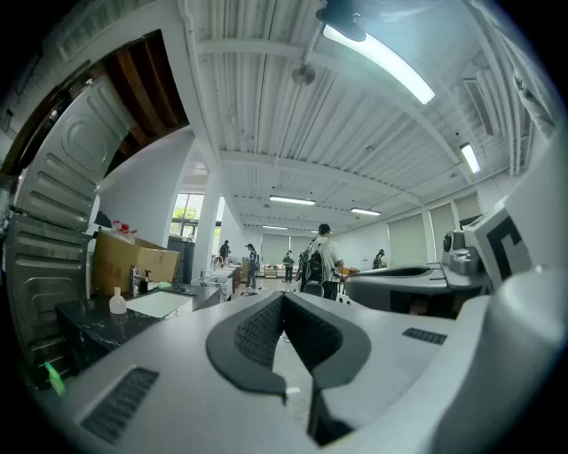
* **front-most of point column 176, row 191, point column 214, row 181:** Point column 176, row 191.
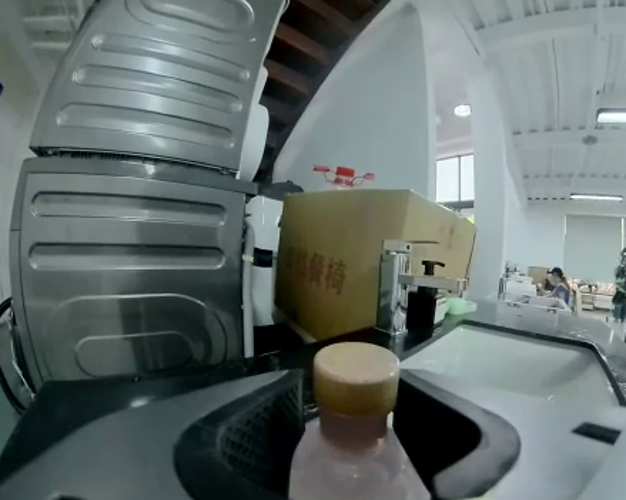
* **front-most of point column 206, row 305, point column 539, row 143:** Point column 206, row 305.
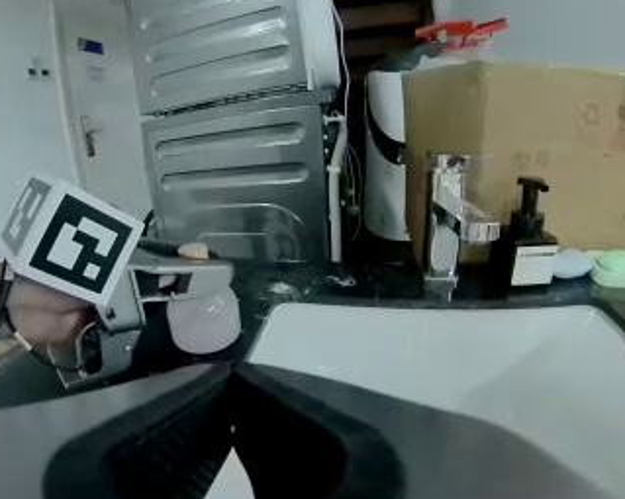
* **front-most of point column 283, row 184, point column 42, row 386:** Point column 42, row 386.
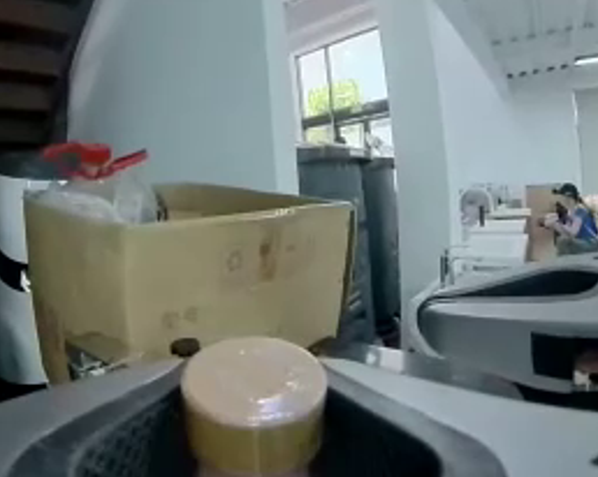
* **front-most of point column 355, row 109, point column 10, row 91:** Point column 10, row 91.
